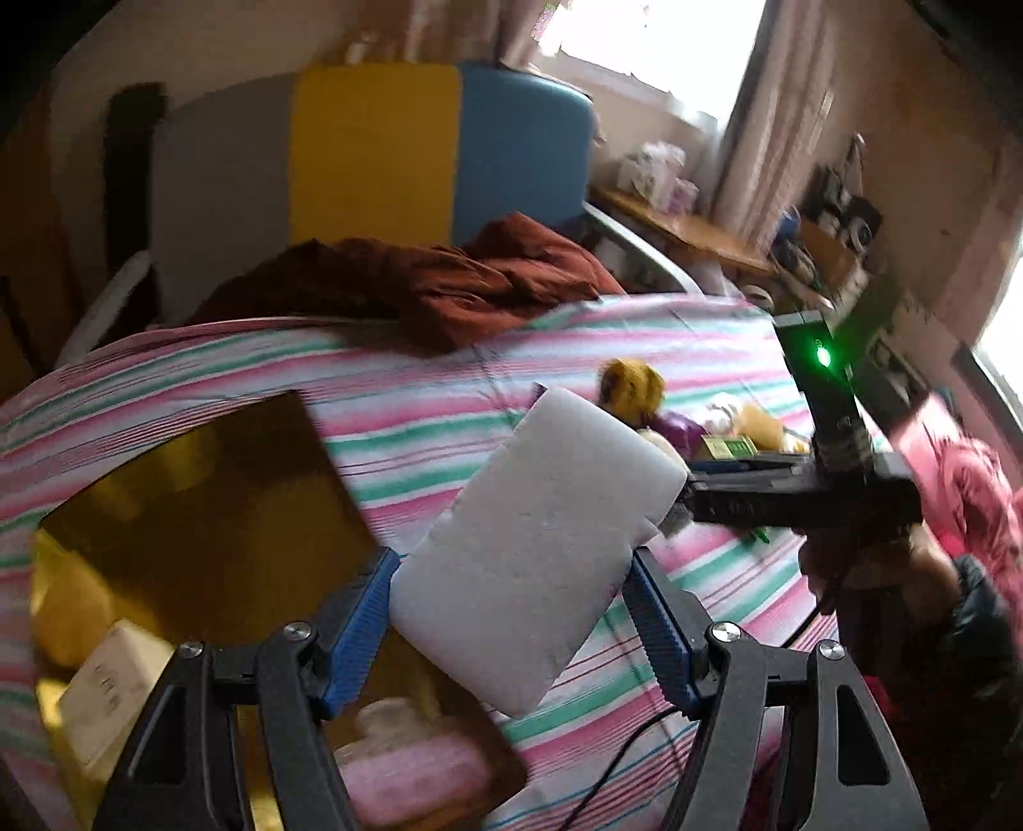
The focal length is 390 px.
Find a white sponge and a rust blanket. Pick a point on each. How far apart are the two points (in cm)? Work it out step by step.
White sponge: at (530, 549), depth ≈ 11.6 cm
Rust blanket: at (447, 281), depth ≈ 37.1 cm
Gap across the image ≈ 21.1 cm
Depth gap = 37.1 − 11.6 = 25.5 cm
Distance = √(gap across the image² + depth gap²) = √(21.1² + 25.5²) = 33.1 cm
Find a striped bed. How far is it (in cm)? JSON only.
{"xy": [447, 397], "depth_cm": 33.9}
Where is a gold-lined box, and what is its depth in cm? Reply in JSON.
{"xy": [191, 511], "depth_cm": 22.0}
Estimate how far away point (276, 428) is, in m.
0.25
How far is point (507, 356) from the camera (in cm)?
39.6
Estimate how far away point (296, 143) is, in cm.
55.5
